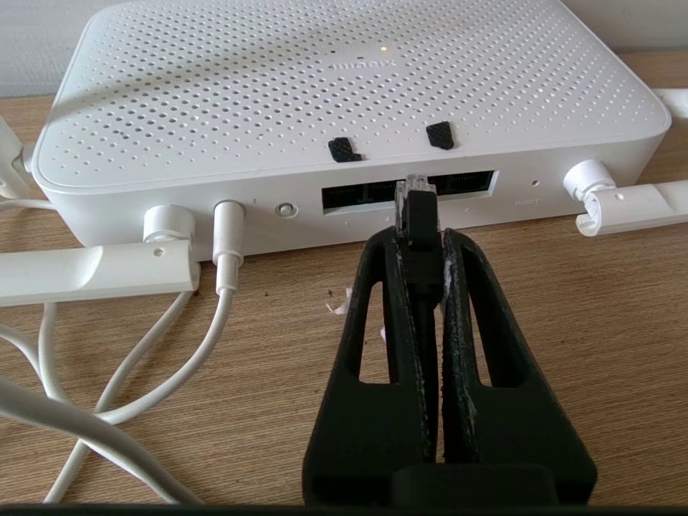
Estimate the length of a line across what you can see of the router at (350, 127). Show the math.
Actual size ≈ 19.6 cm
Opposite edges: (44, 127), (669, 127)
Apparent size = 669 - 44 = 625 px
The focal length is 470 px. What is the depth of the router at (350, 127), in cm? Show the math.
Depth = focal length * actual size / apparent size = 470 * 19.6 / 625 = 14.7 cm
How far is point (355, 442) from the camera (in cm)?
7.3
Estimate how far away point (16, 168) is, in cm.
14.4
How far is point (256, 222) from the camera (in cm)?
14.0
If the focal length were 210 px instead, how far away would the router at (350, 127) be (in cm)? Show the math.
Depth = focal length * actual size / apparent size = 210 * 19.6 / 625 = 6.6 cm
